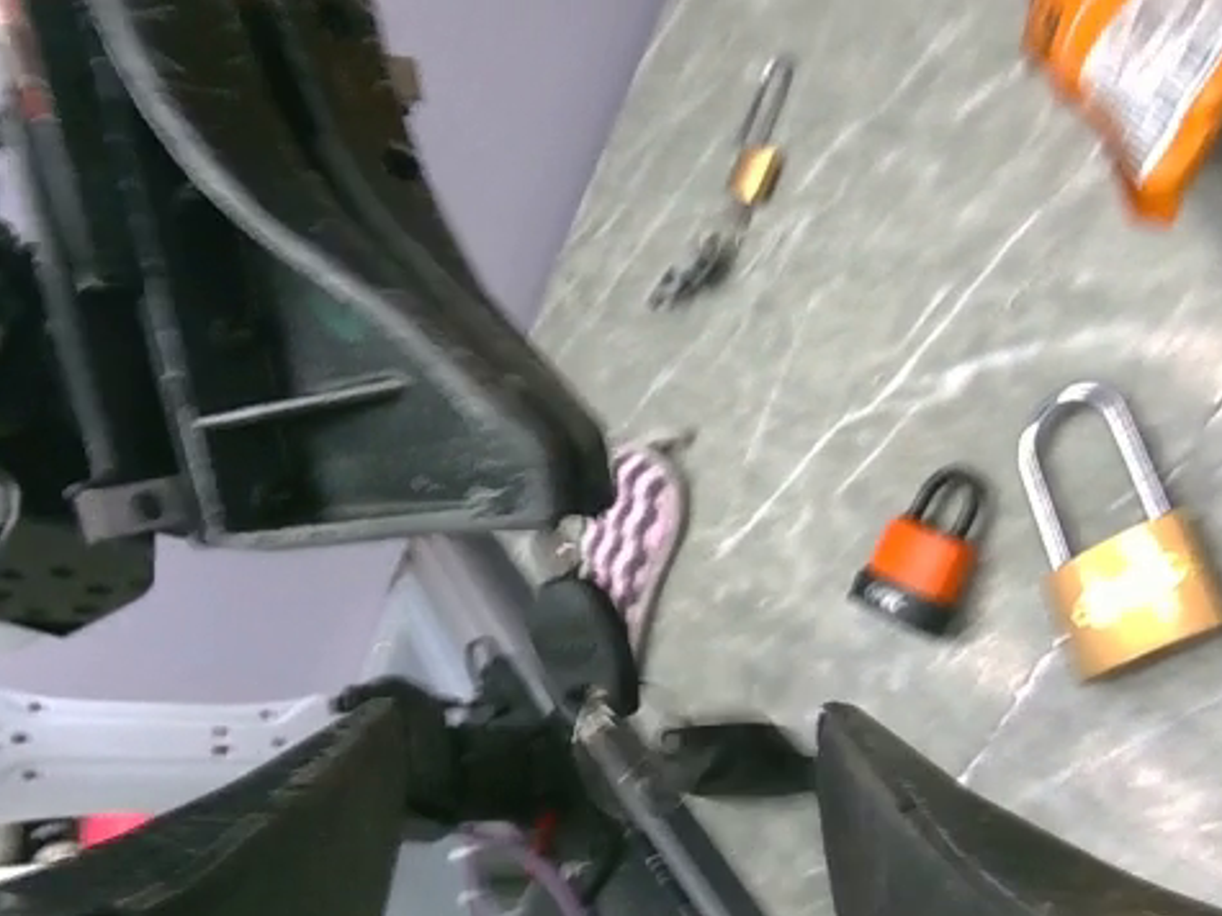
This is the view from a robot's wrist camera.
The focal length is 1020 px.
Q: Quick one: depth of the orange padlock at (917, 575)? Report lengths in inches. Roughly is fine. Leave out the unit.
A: 17
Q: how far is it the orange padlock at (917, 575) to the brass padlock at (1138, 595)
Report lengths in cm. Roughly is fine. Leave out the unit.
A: 9
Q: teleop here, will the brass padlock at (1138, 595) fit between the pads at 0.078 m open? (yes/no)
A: Yes
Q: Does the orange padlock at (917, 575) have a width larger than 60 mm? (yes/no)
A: No
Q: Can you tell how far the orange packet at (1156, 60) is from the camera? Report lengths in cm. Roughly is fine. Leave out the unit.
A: 32
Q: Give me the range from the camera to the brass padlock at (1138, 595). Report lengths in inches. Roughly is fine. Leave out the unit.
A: 14
